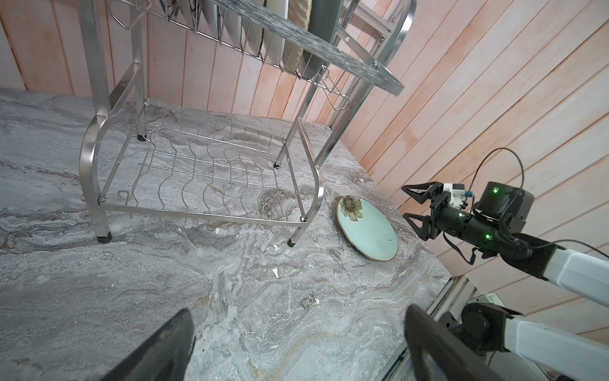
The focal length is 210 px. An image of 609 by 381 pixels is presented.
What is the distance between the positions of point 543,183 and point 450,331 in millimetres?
448

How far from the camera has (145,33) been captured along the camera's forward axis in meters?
0.465

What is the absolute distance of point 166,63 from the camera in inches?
20.42

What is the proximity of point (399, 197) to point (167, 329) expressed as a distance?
87.3 cm

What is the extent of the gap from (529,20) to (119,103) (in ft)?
2.990

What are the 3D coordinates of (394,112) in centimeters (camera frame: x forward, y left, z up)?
(80.6, -36.4, 29.8)

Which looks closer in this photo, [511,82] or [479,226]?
[479,226]

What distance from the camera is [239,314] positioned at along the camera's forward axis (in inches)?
13.07

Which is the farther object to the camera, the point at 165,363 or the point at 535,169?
the point at 535,169

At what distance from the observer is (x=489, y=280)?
65.1 cm

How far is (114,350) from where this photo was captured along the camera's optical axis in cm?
25.1

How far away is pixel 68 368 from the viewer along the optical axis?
0.227 m

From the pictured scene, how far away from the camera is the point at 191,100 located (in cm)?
60.6

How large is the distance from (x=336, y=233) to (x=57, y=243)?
49.2cm

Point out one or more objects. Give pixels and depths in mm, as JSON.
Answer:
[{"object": "dish rack", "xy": [89, 138], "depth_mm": 242}, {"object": "pale teal plate", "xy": [365, 227], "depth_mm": 612}]

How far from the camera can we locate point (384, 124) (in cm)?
83.8

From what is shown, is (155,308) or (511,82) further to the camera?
(511,82)

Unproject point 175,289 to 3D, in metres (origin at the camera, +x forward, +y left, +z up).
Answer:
(0.315, 0.181, -0.128)
